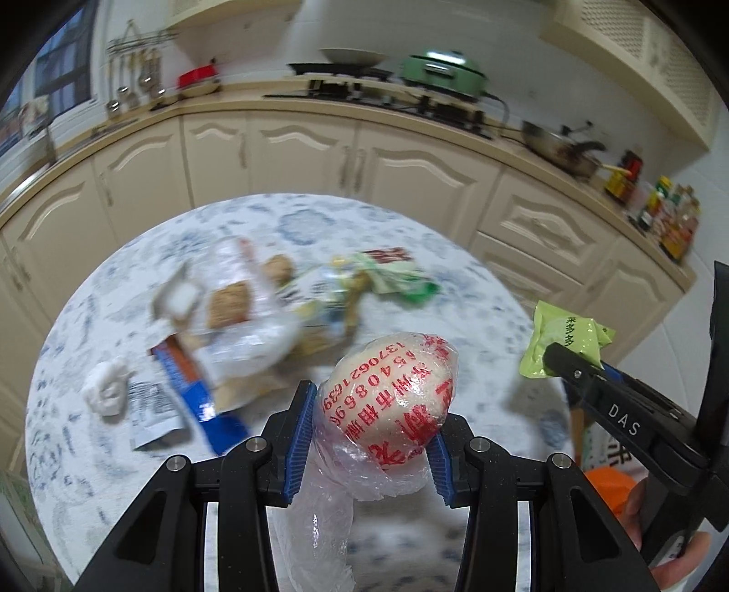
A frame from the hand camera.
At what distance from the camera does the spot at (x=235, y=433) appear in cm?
Around 16.5 cm.
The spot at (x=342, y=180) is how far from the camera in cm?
Around 78.8 cm.
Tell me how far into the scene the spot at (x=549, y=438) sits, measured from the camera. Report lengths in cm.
Around 19.9 cm.
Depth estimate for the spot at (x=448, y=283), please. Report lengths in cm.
Around 30.5 cm.
